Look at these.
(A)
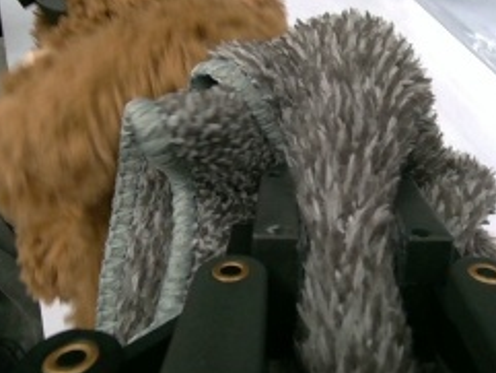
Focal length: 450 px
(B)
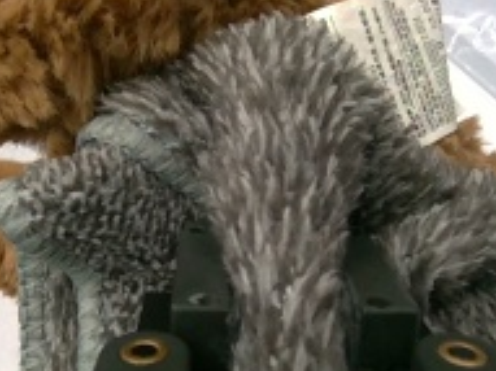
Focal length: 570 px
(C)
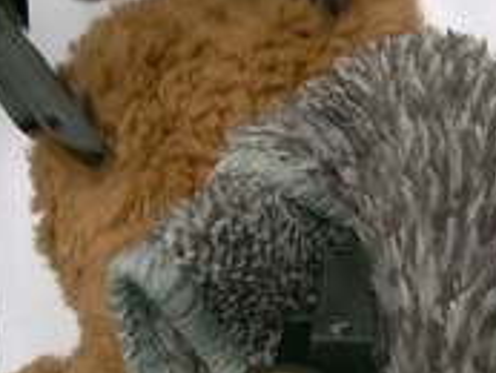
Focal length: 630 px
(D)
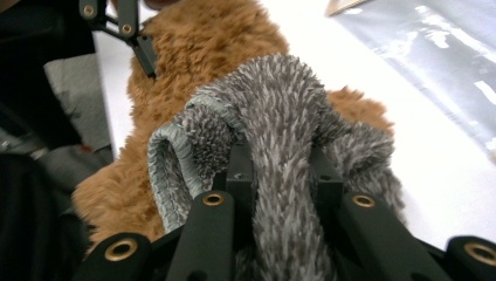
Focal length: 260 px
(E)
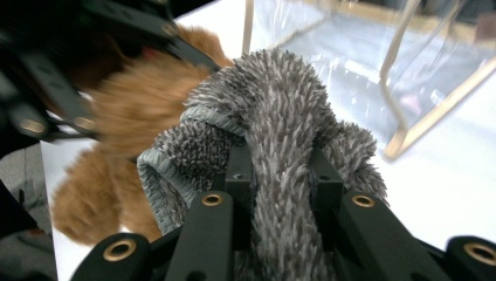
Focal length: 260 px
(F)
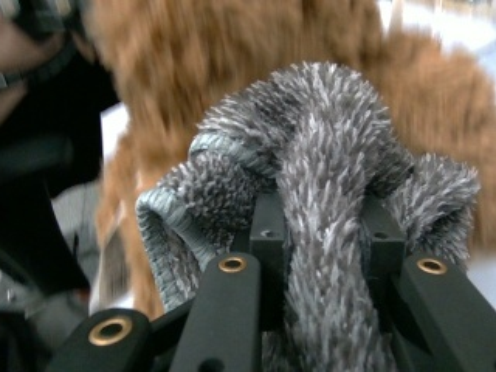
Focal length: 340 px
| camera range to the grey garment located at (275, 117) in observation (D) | 9 cm |
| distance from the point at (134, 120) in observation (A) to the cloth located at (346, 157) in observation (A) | 5 cm |
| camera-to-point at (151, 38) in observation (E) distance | 15 cm |
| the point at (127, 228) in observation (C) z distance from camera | 17 cm |
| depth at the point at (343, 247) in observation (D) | 7 cm |
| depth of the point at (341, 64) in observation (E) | 34 cm |
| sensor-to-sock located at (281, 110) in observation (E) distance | 9 cm |
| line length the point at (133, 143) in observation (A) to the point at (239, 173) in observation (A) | 3 cm |
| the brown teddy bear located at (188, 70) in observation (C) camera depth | 18 cm |
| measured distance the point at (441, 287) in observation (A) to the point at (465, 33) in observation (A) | 27 cm |
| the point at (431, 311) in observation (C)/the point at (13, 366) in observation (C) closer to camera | the point at (431, 311) in observation (C) |
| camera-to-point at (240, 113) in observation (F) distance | 10 cm |
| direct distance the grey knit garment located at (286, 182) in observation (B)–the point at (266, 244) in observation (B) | 1 cm |
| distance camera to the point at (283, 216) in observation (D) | 7 cm |
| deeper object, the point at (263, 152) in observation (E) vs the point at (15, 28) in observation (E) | the point at (15, 28) in observation (E) |
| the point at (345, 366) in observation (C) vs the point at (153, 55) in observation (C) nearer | the point at (345, 366) in observation (C) |
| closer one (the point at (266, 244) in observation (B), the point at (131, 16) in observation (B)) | the point at (266, 244) in observation (B) |
